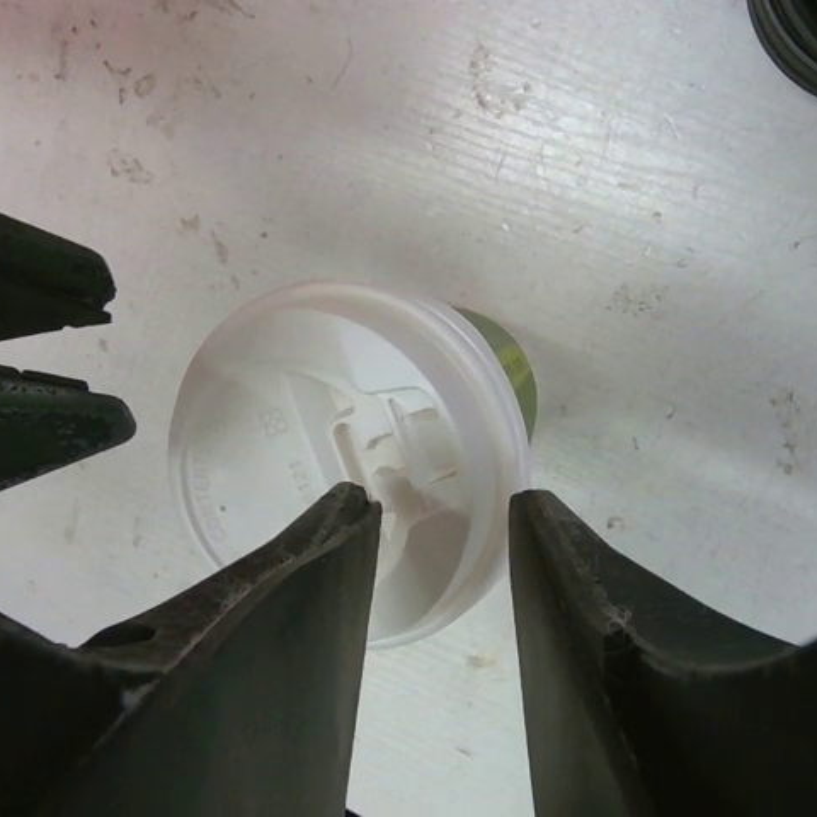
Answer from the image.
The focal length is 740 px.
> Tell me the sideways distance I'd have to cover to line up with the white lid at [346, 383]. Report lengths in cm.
left 1.9
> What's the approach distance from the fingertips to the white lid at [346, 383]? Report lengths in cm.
2.1
